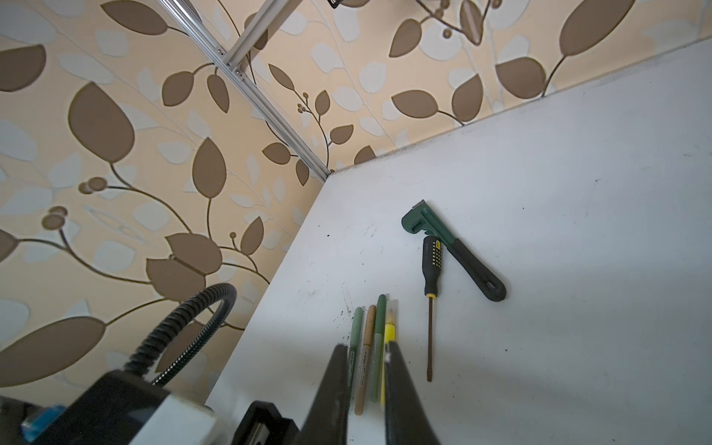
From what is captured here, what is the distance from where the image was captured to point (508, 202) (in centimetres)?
38.5

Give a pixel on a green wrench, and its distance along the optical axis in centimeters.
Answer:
(451, 247), 37.8 centimeters

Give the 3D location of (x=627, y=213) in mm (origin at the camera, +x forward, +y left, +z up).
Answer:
(285, -299, 3)

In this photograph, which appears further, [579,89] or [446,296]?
[579,89]

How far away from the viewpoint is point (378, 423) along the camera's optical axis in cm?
30.8

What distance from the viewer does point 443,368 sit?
0.302m

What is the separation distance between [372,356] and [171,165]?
610 millimetres

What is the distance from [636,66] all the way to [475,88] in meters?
0.242

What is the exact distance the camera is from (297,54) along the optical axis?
62.0 cm

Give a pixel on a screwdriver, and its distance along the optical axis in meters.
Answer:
[430, 293], 0.354 meters

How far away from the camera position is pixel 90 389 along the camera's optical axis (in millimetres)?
81

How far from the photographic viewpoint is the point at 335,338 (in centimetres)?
42.8

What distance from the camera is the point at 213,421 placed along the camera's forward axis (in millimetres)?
81

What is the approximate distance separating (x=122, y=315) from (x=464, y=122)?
33.17 inches

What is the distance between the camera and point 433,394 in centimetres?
29.1

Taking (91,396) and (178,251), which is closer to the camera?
(91,396)

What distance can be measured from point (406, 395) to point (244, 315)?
0.737 metres

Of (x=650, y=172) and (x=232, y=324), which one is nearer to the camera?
(x=650, y=172)

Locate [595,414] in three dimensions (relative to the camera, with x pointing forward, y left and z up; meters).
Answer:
(0.212, -0.195, -0.159)
